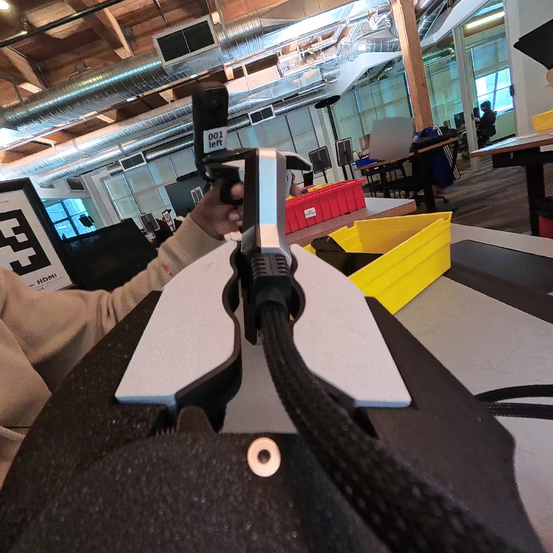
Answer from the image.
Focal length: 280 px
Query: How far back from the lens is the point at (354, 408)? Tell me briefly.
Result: It's about 0.065 m away.
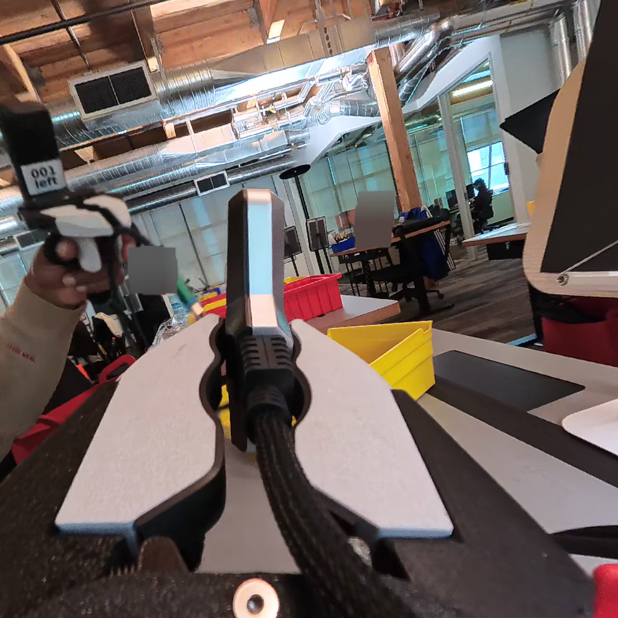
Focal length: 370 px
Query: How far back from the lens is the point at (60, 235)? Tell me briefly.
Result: It's about 0.319 m away.
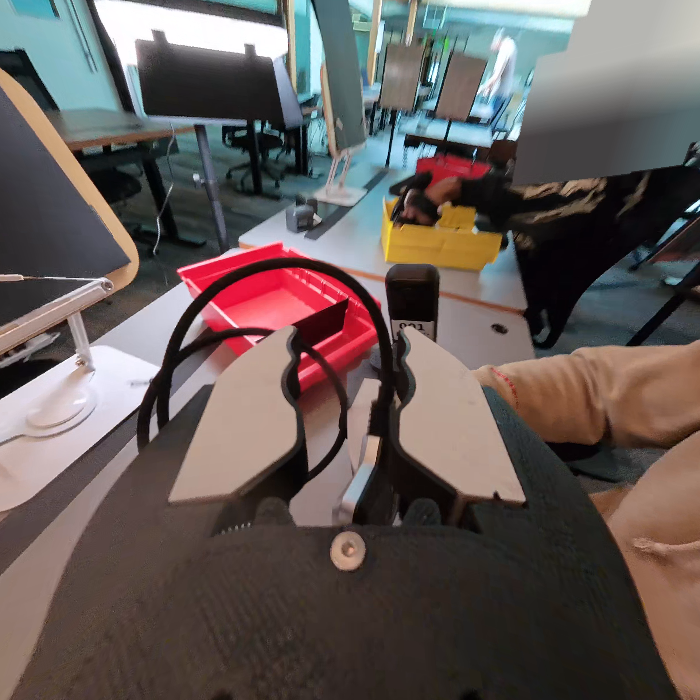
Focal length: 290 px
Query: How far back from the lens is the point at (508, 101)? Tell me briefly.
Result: It's about 3.477 m away.
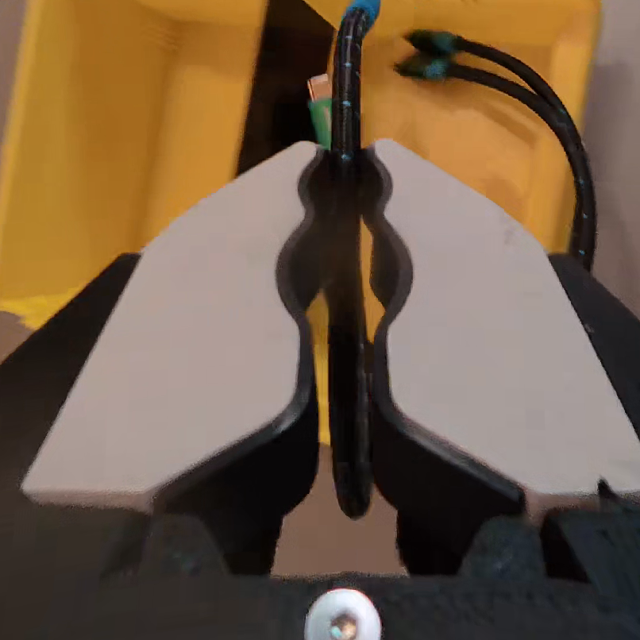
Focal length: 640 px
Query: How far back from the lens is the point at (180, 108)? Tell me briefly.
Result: It's about 0.421 m away.
